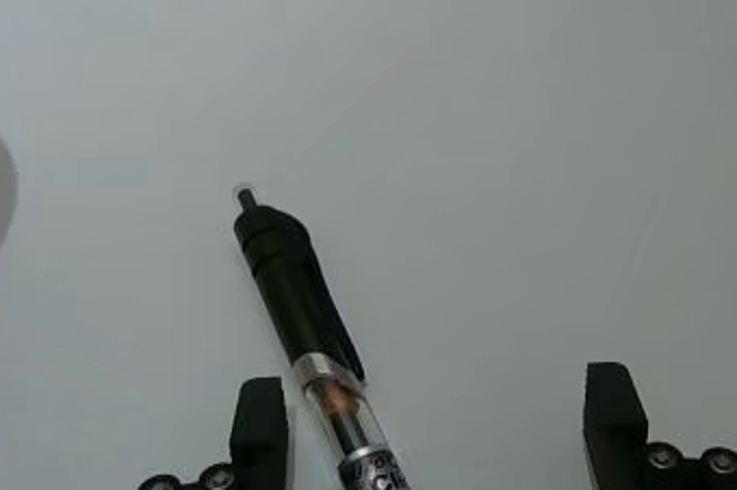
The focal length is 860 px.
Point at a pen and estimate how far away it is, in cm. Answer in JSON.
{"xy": [274, 239], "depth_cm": 21.1}
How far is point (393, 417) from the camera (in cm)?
19.5
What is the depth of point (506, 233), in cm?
23.4
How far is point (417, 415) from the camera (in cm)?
19.6
